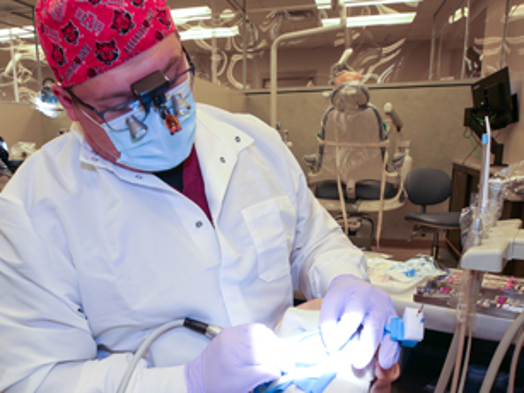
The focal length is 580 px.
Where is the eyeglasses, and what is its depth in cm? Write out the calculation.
Position in the image: (144, 98)
Endpoints: (98, 118), (195, 72)
Span in pixels = sqrt((195 - 98)^2 + (118 - 72)^2) = 107 px
True span ≈ 15.9 cm
Distance = focal length * true span / span in pixels = 580 * 15.9 / 107 = 86.2 cm
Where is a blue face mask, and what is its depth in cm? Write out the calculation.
Position in the image: (156, 134)
Endpoints: (116, 161), (195, 111)
Span in pixels = sqrt((195 - 116)^2 + (161 - 111)^2) = 93 px
True span ≈ 14.3 cm
Distance = focal length * true span / span in pixels = 580 * 14.3 / 93 = 89.2 cm
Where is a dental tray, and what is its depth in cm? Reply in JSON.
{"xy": [490, 294], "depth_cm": 100.3}
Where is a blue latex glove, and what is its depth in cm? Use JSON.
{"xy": [232, 366], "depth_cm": 75.5}
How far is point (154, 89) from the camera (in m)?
0.834
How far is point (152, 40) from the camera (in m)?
0.834
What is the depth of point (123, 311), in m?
0.863
